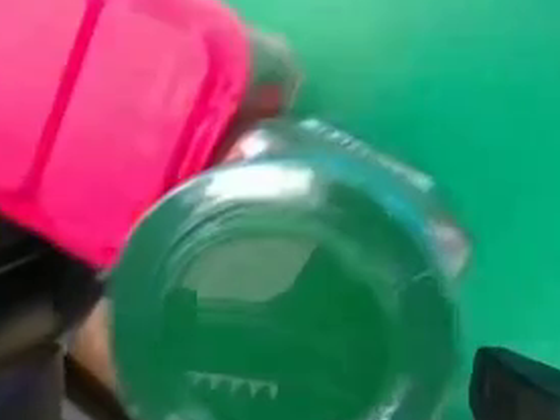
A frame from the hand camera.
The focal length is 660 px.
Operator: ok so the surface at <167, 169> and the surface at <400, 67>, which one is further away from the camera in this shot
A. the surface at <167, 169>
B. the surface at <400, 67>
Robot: B
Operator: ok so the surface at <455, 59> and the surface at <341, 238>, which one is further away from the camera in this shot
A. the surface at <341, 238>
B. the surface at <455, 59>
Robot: B
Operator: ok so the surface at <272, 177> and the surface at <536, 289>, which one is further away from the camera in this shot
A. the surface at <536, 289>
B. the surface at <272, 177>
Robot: A
